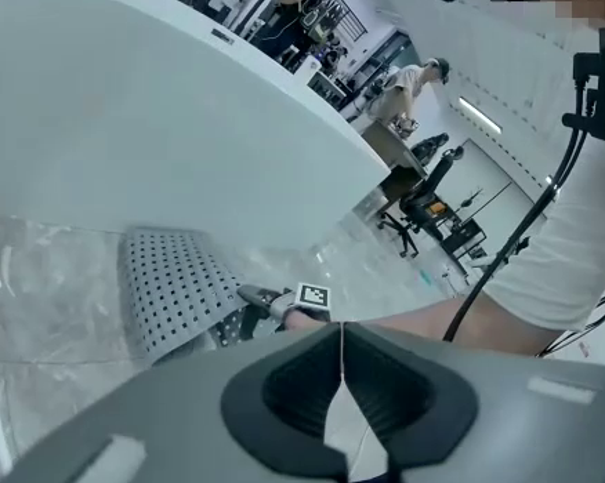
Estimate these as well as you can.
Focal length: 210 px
greater camera distance (the point at (x=373, y=160), the point at (x=397, y=149))	point at (x=397, y=149)
d(the point at (x=520, y=184), the point at (x=373, y=160)) (meters)	5.2
the point at (x=520, y=184) distance from viewpoint (meters)	3.0
the point at (x=276, y=177)–the point at (x=397, y=149) distance (meters)	1.4
depth of the point at (x=468, y=68) (meters)	2.2
the point at (x=514, y=200) z-depth (meters)	3.1
distance from camera to the point at (x=352, y=160) (meters)	0.6
